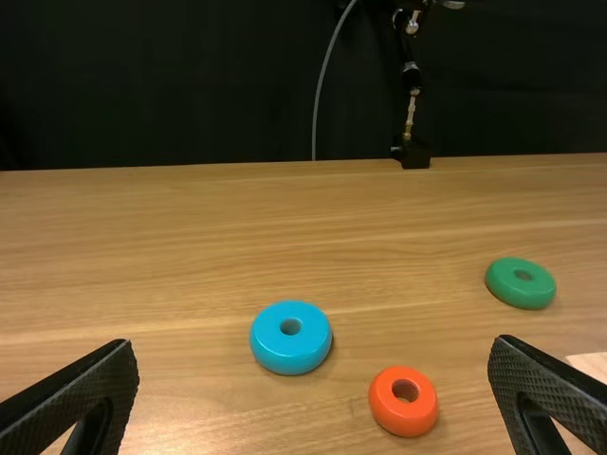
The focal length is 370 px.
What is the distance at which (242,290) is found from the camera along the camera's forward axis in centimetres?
33.9

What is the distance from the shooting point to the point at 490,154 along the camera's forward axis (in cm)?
78.2

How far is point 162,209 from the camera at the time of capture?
18.29 inches

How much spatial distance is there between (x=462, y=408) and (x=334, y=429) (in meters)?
0.087

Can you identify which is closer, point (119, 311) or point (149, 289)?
point (119, 311)

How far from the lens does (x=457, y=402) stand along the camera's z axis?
0.809 feet

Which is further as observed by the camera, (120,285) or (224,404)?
(120,285)

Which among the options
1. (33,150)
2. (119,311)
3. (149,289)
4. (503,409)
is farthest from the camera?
(33,150)

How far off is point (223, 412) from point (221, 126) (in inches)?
20.91

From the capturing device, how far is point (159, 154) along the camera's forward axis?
673mm

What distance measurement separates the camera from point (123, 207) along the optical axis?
1.531ft

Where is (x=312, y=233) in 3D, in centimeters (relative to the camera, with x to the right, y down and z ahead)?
(0.7, 0.9, 42.5)

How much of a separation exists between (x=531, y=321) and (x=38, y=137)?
2.497 ft

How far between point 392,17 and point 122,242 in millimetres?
461

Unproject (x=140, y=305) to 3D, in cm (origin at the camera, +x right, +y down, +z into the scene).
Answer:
(-14.3, 6.9, 31.7)

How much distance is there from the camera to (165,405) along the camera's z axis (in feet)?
0.786

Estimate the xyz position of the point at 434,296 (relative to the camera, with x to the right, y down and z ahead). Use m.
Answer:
(0.117, 0.065, 0.338)

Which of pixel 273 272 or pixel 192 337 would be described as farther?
pixel 273 272

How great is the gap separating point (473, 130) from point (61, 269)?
739 millimetres

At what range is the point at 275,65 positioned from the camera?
0.628 metres

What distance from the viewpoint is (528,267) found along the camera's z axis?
34.6 centimetres

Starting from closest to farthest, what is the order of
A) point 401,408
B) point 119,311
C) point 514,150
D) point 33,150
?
point 401,408 < point 119,311 < point 33,150 < point 514,150

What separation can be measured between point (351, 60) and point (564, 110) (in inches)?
18.43
